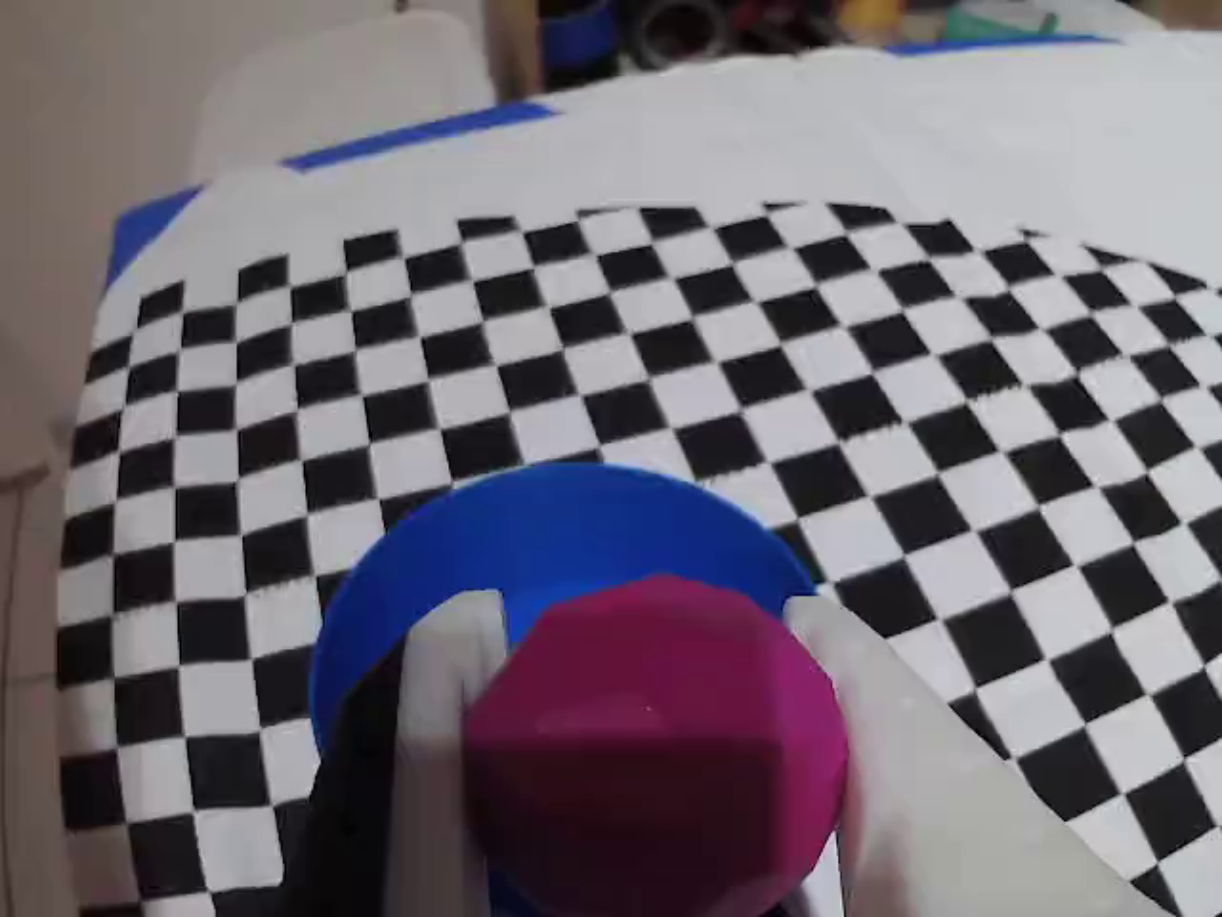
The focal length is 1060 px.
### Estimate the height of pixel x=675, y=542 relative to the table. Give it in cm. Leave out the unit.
2.0

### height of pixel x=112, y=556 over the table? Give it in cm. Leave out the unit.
0.0

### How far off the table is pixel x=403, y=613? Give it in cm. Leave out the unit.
1.8

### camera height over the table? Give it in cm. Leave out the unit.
21.1

